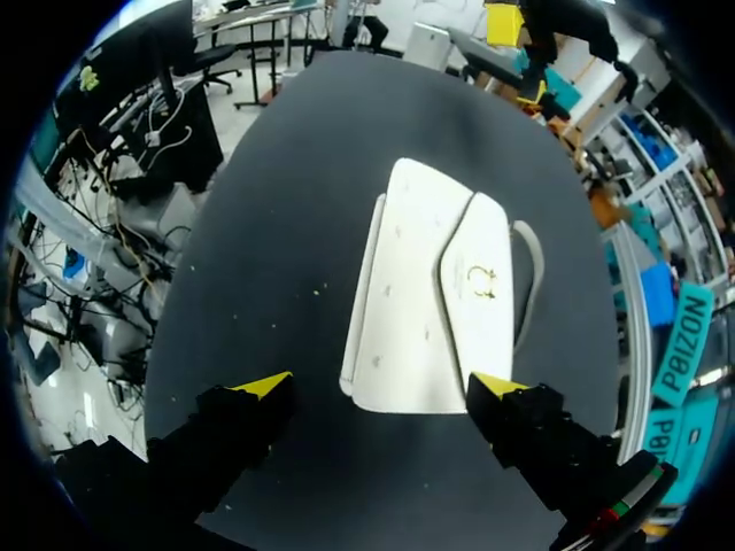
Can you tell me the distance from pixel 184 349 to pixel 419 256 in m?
0.213

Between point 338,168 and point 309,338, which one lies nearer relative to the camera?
point 309,338

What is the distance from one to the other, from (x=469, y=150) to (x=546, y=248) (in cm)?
18.8

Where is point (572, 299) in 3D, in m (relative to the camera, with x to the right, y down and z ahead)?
(0.285, 0.020, 0.280)

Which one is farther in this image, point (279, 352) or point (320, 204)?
point (320, 204)

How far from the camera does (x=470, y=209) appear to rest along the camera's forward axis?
0.200 meters

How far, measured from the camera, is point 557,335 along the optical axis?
0.824 feet

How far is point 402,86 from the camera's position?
354 millimetres

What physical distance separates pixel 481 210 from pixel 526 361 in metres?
0.171

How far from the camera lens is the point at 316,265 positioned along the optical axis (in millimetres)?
208

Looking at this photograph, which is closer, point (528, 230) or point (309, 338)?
point (309, 338)

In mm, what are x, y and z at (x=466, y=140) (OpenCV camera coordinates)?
(141, -236, 328)

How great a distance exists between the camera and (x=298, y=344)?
184 mm

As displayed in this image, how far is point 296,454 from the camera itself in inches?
6.09

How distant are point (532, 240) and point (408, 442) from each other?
292mm

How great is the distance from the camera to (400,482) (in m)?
0.163

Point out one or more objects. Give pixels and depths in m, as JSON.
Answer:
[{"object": "bag", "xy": [431, 304], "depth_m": 0.161}]

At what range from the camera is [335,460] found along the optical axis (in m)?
0.160
